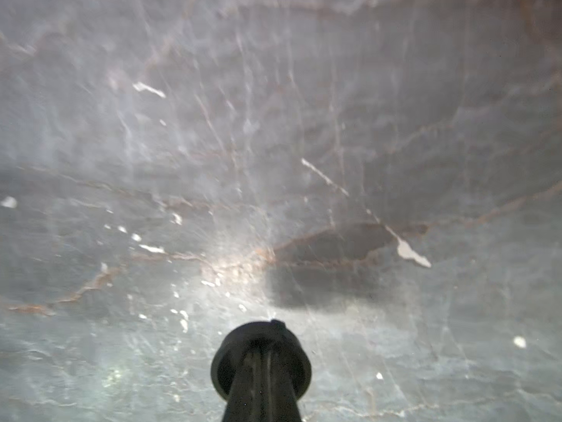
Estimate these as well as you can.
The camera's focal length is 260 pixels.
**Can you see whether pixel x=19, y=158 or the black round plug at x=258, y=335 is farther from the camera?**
Pixel x=19, y=158.

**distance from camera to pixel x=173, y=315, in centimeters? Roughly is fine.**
Around 14cm.

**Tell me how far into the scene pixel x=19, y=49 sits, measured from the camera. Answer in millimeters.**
Around 122mm.

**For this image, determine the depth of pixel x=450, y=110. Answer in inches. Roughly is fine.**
Around 4in.

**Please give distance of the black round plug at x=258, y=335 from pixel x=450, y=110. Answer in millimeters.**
Around 103mm.

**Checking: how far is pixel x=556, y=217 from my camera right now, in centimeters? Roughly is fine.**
Around 10cm.

